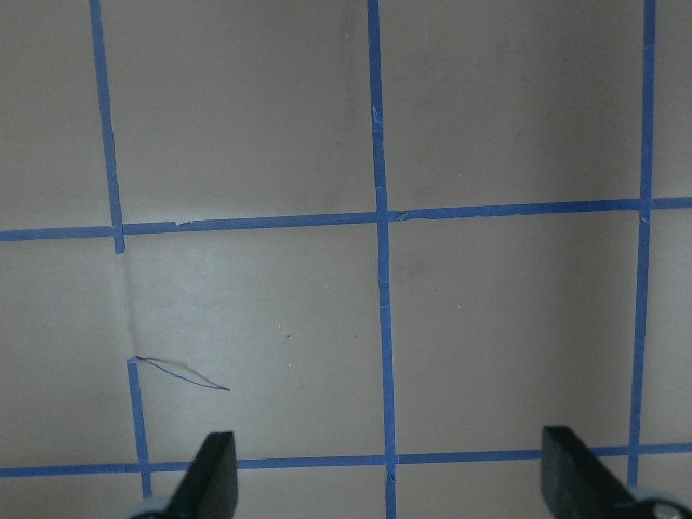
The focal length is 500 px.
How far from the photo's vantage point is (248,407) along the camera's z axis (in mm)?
491

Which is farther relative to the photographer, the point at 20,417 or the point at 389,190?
the point at 20,417

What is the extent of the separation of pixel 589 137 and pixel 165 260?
405 millimetres

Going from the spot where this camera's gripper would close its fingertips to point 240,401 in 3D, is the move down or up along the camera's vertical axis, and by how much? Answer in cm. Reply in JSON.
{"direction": "down", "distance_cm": 8.3}

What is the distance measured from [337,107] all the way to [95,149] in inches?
8.83

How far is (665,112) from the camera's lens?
1.457ft

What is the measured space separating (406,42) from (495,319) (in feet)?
0.872

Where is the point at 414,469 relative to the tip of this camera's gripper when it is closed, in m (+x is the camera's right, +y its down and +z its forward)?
(0.051, 0.154, 0.340)

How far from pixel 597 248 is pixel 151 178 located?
0.416 m

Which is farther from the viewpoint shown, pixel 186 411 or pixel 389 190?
pixel 186 411

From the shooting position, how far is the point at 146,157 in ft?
1.495

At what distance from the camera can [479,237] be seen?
463mm

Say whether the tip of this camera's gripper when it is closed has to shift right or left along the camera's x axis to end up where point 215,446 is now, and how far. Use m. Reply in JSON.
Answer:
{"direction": "left", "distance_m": 0.047}

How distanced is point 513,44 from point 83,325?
474 millimetres

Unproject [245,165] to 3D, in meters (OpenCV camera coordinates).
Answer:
(-0.097, -0.082, 0.456)

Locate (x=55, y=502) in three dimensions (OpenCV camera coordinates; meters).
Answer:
(-0.305, 0.253, 0.509)

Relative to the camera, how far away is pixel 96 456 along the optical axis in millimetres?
501

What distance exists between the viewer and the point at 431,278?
47.0 cm

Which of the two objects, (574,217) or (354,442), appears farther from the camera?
(354,442)

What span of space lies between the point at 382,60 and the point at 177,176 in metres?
0.212

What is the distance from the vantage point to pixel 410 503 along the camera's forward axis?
505mm

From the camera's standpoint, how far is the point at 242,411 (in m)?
0.492

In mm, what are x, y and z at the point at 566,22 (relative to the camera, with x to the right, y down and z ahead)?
(186, -204, 434)

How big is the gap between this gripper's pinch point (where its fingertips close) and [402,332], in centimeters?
32.1

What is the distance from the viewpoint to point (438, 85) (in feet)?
1.455
